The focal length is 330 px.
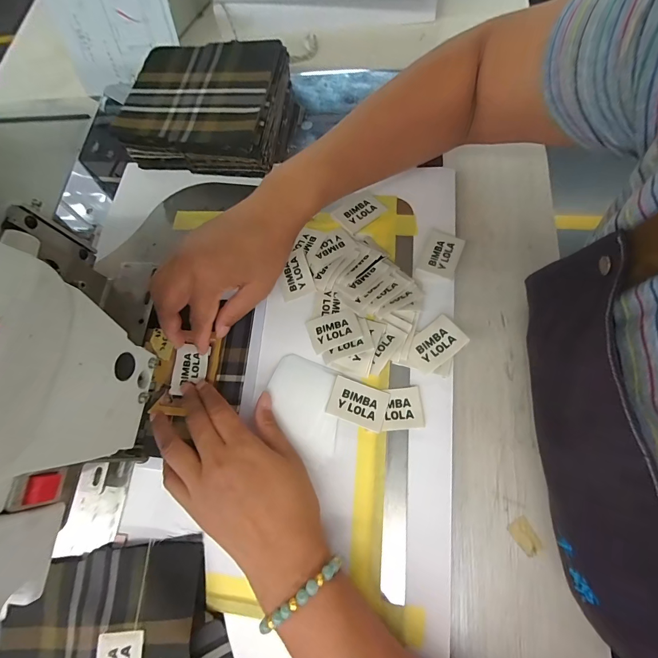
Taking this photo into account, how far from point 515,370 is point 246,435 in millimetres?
241

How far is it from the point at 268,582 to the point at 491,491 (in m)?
0.186

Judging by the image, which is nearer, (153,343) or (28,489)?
(28,489)

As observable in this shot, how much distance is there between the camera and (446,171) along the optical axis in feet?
1.170

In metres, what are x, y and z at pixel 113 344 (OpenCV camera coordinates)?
(-0.130, 0.009, 0.197)

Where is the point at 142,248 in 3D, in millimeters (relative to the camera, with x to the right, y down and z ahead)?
(-210, -91, 368)

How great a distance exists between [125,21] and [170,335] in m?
0.433

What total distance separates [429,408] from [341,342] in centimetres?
9.4

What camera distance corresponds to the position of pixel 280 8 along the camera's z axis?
17.55 inches

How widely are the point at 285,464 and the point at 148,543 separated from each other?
0.464ft

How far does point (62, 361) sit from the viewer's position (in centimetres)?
16.3

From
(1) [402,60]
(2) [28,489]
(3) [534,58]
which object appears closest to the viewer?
(2) [28,489]

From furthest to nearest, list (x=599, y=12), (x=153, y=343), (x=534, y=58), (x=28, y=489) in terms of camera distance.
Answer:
(x=153, y=343)
(x=534, y=58)
(x=599, y=12)
(x=28, y=489)

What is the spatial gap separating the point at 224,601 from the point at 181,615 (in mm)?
31

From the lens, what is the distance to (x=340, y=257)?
32.3 cm

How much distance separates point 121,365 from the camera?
205 millimetres

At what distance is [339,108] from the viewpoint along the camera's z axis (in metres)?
0.403

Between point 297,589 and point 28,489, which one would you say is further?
point 297,589

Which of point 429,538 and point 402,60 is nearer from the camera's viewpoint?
point 429,538

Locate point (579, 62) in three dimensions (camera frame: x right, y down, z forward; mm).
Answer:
(160, -170, 209)

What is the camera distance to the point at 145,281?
337mm

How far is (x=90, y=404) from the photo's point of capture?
0.182 metres

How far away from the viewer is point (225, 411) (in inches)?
10.49
